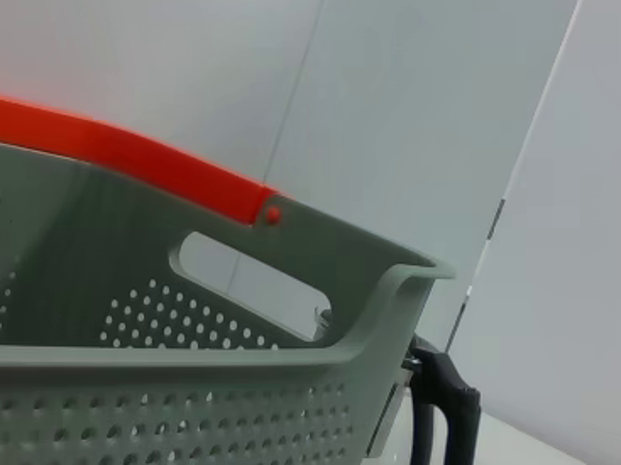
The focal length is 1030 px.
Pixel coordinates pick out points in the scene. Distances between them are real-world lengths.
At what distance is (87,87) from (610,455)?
62.9cm

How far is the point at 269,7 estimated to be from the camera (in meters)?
0.70

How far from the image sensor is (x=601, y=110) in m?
1.00

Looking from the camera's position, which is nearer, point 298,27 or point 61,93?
point 61,93

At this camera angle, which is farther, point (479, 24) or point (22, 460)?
point (479, 24)

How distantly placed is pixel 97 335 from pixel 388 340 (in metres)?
0.22

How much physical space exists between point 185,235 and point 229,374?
0.757 ft

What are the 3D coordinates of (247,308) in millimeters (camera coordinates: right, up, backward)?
(-33, -40, -541)

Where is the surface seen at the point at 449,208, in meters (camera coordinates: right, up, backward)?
(0.130, 0.022, -0.983)

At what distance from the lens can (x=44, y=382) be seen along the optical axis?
11.17 inches

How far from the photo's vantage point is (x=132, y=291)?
1.893 feet

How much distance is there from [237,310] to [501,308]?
553 millimetres

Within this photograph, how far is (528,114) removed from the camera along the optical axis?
41.11 inches

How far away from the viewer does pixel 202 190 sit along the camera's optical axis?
0.56 meters

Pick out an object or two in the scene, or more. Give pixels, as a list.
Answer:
- black handle (439, 442)

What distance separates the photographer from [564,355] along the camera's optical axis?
1.01m

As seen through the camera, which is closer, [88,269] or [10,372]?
[10,372]

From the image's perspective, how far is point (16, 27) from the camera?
0.54 m
